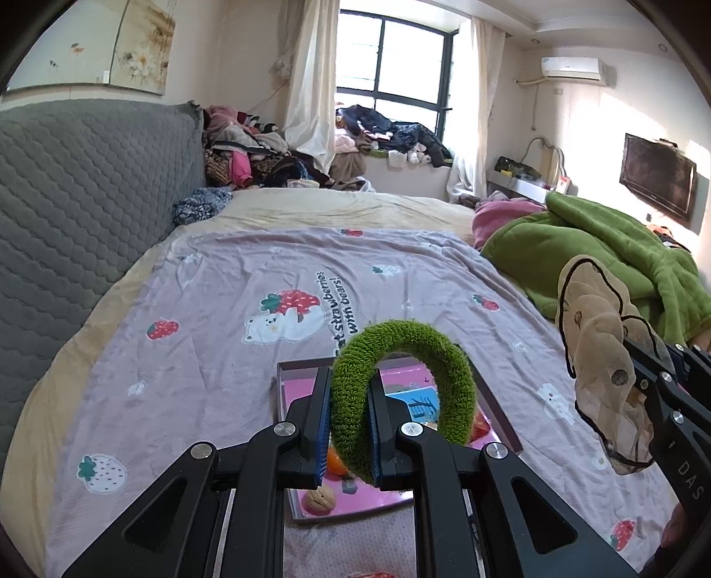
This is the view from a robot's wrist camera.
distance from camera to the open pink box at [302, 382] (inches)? 15.4in
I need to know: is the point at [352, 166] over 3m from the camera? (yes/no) No
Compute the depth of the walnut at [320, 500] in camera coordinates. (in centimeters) 23.1cm
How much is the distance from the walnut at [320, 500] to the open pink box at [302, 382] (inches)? 7.4in
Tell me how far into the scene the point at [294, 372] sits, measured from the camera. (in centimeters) 39.3cm
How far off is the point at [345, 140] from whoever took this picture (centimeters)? 224.1cm
